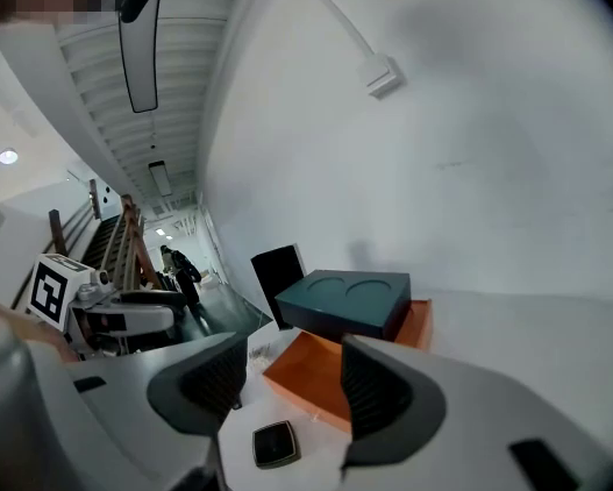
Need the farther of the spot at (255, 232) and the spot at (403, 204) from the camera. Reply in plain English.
The spot at (255, 232) lies farther out.
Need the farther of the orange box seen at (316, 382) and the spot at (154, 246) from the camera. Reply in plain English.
The spot at (154, 246) lies farther out.
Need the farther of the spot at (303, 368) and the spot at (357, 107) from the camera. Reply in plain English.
The spot at (357, 107) lies farther out.
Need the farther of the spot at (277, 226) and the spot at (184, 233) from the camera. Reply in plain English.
The spot at (184, 233) lies farther out.
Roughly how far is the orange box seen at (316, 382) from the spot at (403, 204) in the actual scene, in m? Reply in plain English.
Estimated: 0.463 metres.
